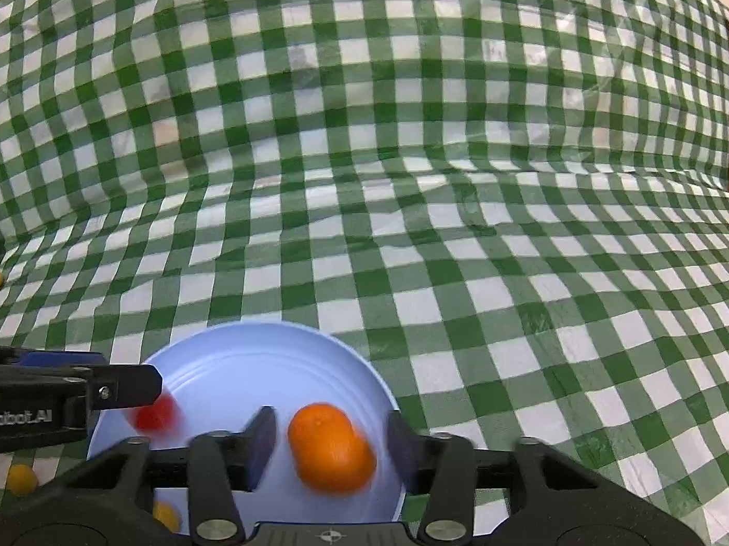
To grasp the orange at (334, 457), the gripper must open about 5.5 cm.
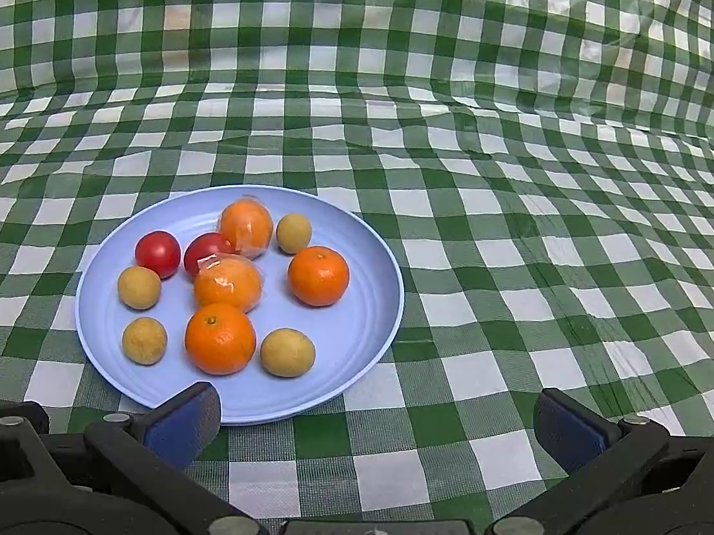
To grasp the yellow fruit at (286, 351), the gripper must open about 2.9 cm.
